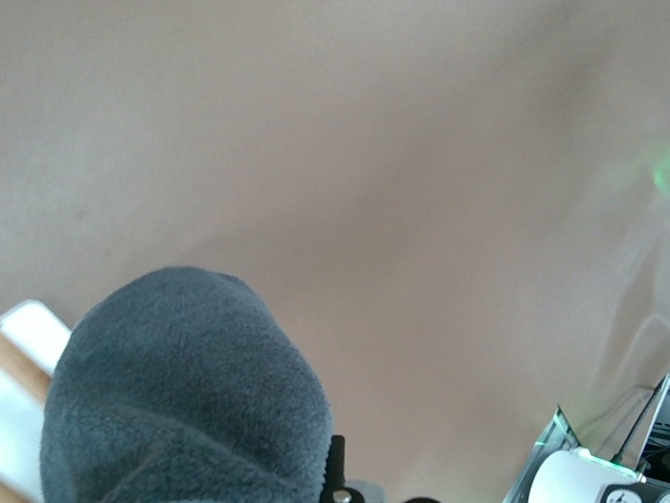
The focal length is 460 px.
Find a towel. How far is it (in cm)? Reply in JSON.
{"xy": [189, 419], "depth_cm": 12.1}
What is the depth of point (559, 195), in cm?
68.7
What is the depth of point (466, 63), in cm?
57.7
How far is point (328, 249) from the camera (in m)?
0.450
